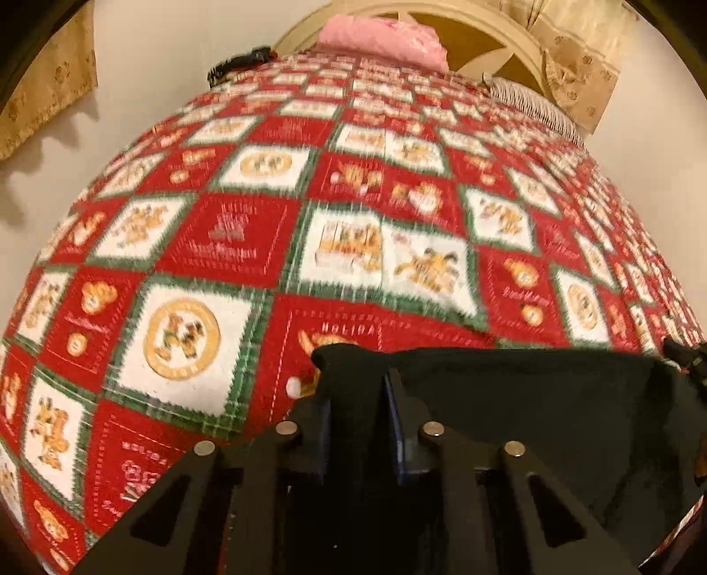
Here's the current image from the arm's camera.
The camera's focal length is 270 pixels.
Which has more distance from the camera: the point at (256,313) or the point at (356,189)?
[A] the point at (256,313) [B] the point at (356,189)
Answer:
B
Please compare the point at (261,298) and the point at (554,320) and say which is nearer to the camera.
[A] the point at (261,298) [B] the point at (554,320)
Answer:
A
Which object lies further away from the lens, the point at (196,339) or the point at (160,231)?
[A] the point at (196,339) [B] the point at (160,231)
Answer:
B
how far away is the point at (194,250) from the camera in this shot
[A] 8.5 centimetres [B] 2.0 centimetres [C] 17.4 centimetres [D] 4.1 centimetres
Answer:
C
